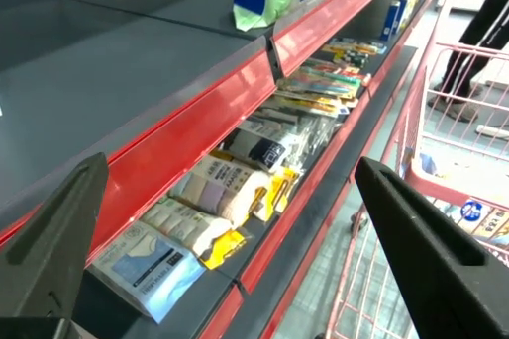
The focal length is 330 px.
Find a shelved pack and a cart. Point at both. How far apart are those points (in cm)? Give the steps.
Shelved pack: pixel (147, 268), depth ≈ 54.2 cm
Cart: pixel (451, 162), depth ≈ 49.4 cm
Gap across the image ≈ 50.6 cm
Depth gap = 54.2 - 49.4 = 4.8 cm
Distance = sqrt(gap across the image^2 + depth gap^2) = sqrt(50.6^2 + 4.8^2) = 50.8 cm
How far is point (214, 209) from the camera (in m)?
0.648
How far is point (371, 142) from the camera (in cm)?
149.7
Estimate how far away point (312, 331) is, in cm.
97.9
